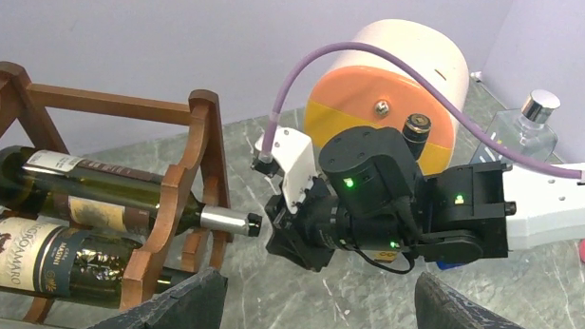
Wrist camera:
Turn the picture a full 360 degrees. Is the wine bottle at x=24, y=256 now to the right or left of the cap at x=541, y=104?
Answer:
left
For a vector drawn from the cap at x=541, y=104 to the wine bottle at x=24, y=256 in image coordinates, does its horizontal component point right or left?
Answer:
left
